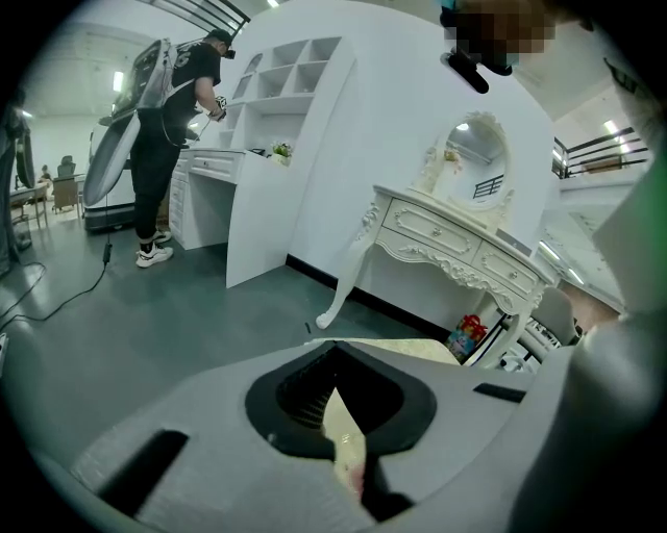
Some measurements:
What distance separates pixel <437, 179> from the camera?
29.4 inches
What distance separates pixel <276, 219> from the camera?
39.2 inches
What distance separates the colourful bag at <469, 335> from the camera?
29.2 inches
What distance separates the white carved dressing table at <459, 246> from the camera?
20.4 inches
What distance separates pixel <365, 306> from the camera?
45.8 inches
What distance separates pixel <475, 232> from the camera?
18.8 inches
